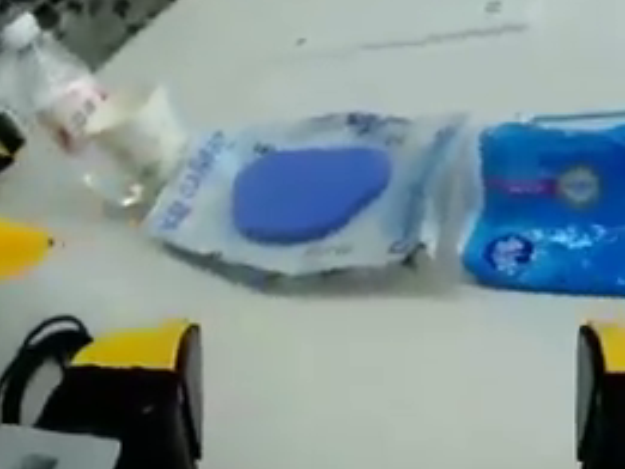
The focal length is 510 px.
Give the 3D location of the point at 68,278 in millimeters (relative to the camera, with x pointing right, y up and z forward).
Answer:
(-200, -47, 385)

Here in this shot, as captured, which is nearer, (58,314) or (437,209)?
(437,209)

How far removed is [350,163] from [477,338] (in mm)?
136

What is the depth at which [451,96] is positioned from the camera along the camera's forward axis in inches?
12.18

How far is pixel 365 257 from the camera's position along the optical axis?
0.239 meters

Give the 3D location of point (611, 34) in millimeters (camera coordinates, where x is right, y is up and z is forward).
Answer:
(195, 122, 269)

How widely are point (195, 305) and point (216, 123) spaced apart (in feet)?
0.675

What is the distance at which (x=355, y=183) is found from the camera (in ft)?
0.924

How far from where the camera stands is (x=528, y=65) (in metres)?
0.292

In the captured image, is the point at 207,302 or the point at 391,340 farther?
the point at 207,302

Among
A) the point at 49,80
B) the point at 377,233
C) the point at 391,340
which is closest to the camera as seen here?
the point at 391,340

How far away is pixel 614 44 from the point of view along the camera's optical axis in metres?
0.263

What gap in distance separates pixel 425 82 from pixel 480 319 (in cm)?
19.4

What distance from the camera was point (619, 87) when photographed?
0.240m

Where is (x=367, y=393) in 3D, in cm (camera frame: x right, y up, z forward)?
(2.1, -6.9, 20.9)

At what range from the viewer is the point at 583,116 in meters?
0.242

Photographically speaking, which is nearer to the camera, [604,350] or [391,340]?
[604,350]

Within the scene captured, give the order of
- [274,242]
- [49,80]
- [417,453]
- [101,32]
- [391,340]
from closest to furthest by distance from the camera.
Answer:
[417,453] → [391,340] → [274,242] → [49,80] → [101,32]

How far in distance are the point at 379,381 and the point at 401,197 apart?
9.7 cm

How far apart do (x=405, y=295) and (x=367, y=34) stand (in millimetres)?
282

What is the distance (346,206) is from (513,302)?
0.106 meters

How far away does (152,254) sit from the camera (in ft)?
1.154

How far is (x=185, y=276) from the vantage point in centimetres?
31.9
